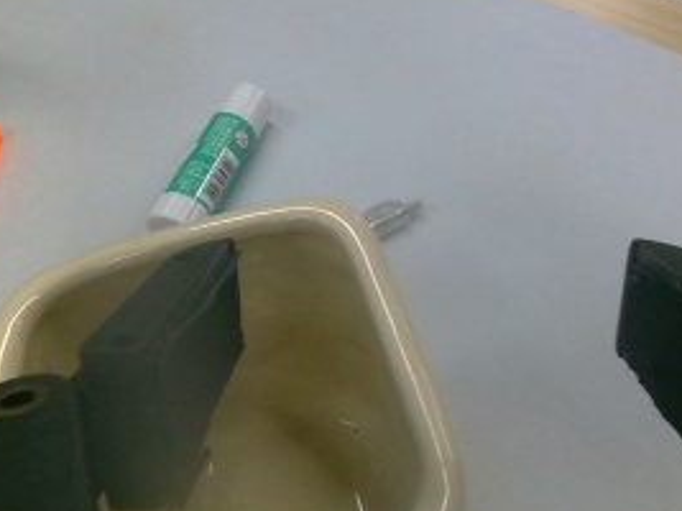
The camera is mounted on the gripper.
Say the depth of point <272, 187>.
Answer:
28.1 centimetres
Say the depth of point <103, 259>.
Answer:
12.4 centimetres
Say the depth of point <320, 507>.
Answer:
18.8 centimetres
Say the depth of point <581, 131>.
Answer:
28.3 centimetres
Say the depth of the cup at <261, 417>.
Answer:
19.8 centimetres
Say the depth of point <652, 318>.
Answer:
8.3 centimetres
